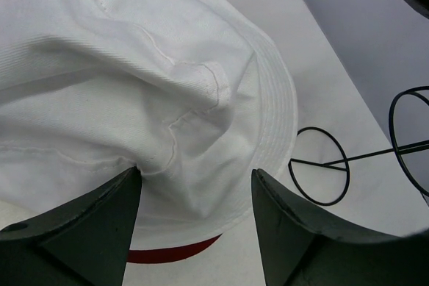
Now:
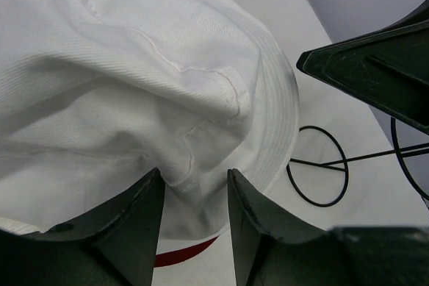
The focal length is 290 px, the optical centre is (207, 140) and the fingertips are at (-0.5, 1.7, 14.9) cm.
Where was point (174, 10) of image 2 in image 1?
[179, 13]
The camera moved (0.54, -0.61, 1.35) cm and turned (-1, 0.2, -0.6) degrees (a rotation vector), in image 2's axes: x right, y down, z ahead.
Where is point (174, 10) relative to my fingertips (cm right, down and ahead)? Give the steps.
In image 1: (179, 13)
Lens distortion: small
With the camera's turn undone = (179, 13) rotated by (1, -0.2, 0.6) degrees = (179, 7)
Disparity in x = 179 − 174 = 5 px, too small to triangulate
Estimated depth ≈ 15.0 cm
Right of the camera = (x − centre x) × depth ÷ focal length = (174 − 207) × 15.0 ÷ 290 = -1.7 cm
Down from the camera = (y − centre y) × depth ÷ focal length = (10 − 140) × 15.0 ÷ 290 = -6.7 cm
Offset = (right, down, depth) − fingertips = (-1.7, -6.7, 15.0) − (-0.5, 1.7, 14.9) = (-1.2, -8.4, 0.1) cm
Between the fingers? no
